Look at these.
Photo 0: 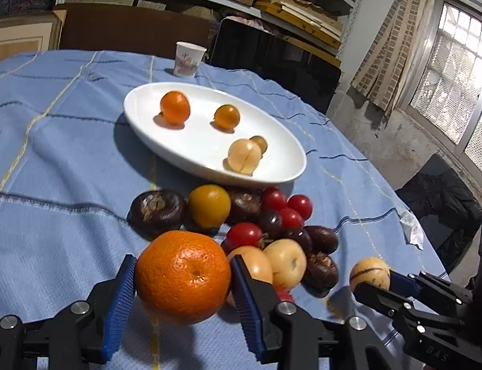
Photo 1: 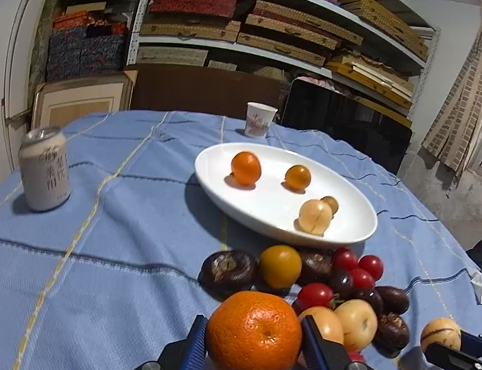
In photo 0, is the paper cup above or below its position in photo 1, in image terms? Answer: above
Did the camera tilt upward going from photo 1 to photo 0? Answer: no
